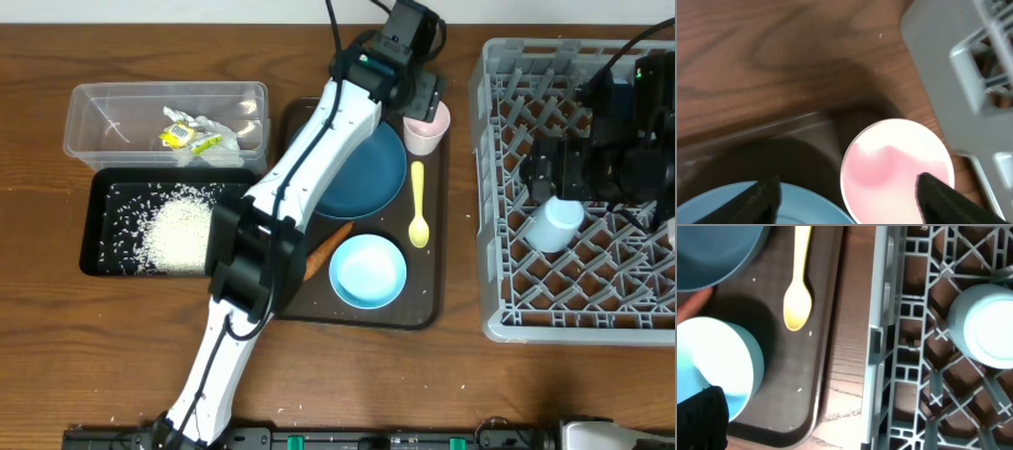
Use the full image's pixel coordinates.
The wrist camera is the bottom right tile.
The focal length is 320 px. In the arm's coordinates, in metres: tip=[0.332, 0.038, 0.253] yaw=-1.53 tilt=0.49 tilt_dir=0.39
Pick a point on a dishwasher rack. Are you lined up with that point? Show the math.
Dishwasher rack: at (879, 236)
Spot straight below the gripper: (917, 334)
Error right in the picture ≈ -0.026 m
Error up in the picture ≈ 0.086 m
Picture right, in the arm's axes = (cos(yaw), sin(yaw)) = (cos(-1.53), sin(-1.53)) = (0.041, -0.999)
Picture up, in the arm's axes = (-sin(yaw), cos(yaw)) = (0.999, 0.041)
Move = error right · picture right + error up · picture up = -0.026 · (0.041, -0.999) + 0.086 · (0.999, 0.041) = (0.085, 0.029) m
Target = tip + move = (0.332, 0.038) + (0.085, 0.029) = (0.417, 0.067) m
Length of the move = √(0.085² + 0.029²) = 0.090 m
Lined up (within 0.02 m)? 0.090 ≥ 0.02, so no
